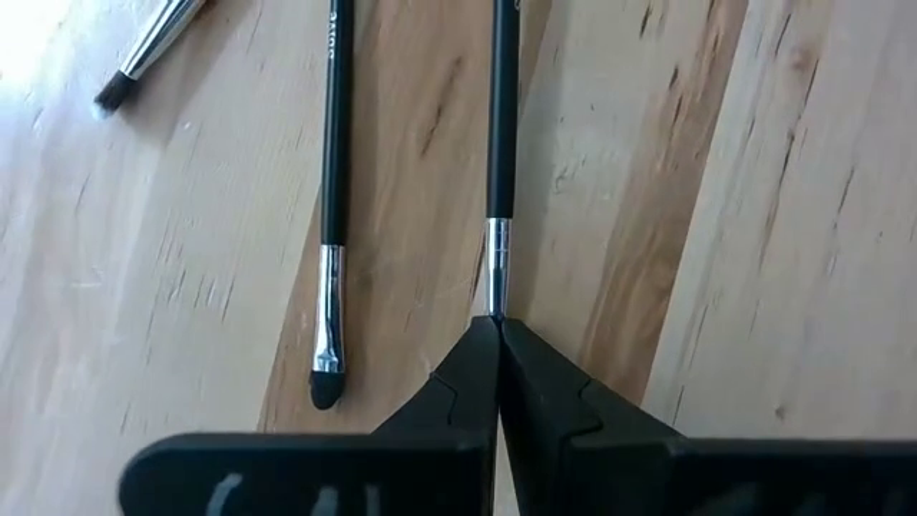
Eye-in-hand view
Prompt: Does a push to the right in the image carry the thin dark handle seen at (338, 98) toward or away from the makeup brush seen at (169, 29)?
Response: away from

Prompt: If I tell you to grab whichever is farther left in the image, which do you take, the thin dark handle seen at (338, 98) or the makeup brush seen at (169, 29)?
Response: the makeup brush

